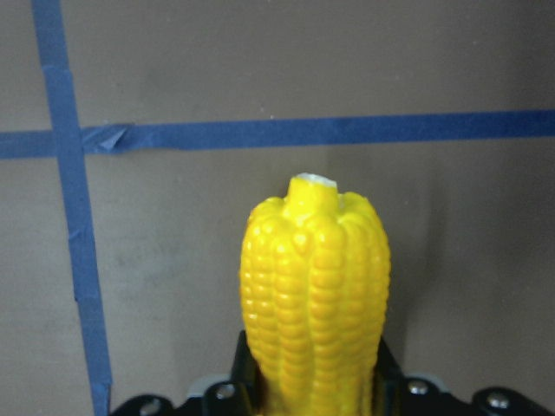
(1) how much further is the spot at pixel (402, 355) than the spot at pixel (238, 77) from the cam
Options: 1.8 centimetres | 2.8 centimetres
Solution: 2.8 centimetres
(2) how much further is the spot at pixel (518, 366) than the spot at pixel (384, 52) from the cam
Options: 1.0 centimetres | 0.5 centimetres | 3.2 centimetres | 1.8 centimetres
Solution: 3.2 centimetres
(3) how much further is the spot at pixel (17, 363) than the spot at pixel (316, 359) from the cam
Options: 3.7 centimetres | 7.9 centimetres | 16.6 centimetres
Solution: 7.9 centimetres
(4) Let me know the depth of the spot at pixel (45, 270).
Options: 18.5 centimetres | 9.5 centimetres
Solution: 18.5 centimetres
